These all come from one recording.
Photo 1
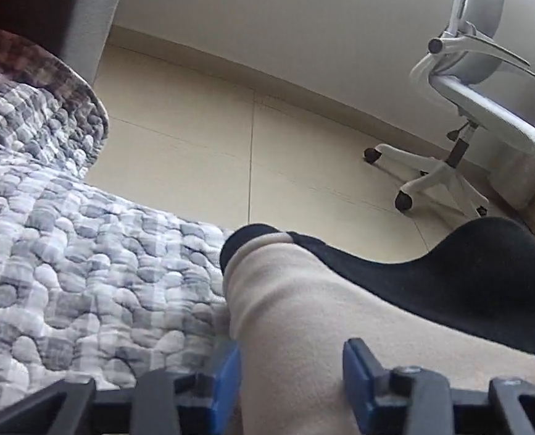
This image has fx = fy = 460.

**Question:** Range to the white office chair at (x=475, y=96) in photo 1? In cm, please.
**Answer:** 149.8 cm

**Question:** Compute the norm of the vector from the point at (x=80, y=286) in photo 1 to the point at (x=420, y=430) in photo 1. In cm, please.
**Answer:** 20.6 cm

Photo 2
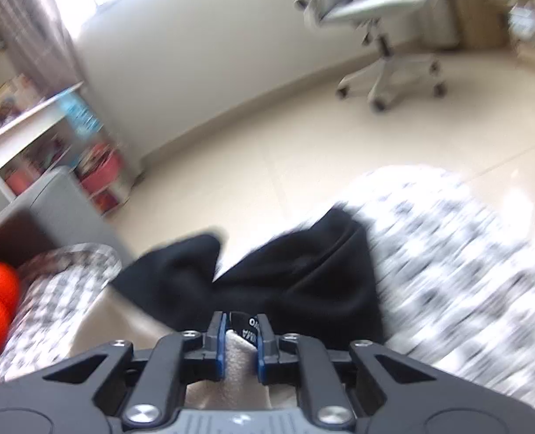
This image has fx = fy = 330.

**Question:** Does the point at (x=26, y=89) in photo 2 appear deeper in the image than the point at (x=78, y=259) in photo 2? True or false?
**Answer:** True

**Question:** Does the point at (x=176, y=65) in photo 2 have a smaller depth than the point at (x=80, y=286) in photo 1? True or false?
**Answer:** False

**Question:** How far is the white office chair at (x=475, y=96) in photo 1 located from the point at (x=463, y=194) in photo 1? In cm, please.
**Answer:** 37.9 cm

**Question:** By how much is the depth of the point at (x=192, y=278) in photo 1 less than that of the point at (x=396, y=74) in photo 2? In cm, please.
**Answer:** 111.9 cm

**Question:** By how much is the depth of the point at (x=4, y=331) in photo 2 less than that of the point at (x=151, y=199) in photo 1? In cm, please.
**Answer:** 67.8 cm

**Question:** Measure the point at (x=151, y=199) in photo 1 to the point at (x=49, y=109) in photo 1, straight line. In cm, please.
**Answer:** 61.5 cm

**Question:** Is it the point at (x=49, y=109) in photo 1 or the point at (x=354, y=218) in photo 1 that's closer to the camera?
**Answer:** The point at (x=49, y=109) in photo 1

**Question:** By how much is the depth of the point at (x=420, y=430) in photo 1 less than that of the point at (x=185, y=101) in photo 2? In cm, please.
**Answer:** 178.1 cm

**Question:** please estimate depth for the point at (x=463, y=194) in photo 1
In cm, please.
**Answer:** 164.4 cm

